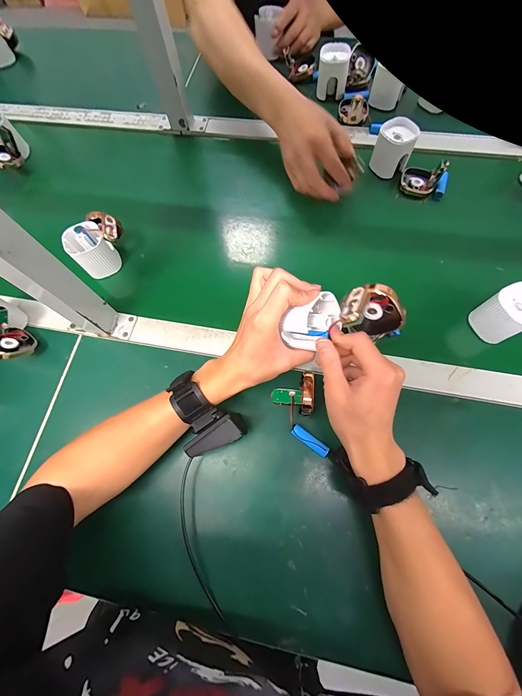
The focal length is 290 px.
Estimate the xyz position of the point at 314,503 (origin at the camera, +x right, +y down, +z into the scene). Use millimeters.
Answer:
(63, 185, 347)

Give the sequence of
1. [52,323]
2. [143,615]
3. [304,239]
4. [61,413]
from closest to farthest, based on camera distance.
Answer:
[143,615], [61,413], [52,323], [304,239]

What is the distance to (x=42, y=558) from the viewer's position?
9.47 inches

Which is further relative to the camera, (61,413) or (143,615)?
(61,413)

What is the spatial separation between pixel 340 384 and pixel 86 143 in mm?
709

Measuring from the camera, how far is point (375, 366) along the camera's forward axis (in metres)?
0.260

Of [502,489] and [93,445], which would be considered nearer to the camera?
[93,445]

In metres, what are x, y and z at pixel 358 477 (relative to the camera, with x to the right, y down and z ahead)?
(0.093, 0.123, 0.279)

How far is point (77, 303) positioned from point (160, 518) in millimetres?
298

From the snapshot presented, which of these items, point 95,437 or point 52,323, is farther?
point 52,323

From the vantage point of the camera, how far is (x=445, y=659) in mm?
236

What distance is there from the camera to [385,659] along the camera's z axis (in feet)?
0.931

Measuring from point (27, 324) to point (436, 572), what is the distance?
0.588 m

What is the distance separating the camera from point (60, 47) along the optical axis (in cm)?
77.1

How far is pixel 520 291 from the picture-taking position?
361 mm

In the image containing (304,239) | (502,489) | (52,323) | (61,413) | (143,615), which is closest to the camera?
(143,615)

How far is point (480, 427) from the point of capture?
370 millimetres

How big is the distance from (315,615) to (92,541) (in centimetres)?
25.4

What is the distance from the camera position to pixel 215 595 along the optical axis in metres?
0.317

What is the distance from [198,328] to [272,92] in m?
0.393

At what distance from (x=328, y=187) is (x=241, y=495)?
45.8 centimetres

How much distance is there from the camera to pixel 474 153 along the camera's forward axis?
533 mm

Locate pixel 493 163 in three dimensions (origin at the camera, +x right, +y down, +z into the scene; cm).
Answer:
(42.3, -33.6, 53.2)
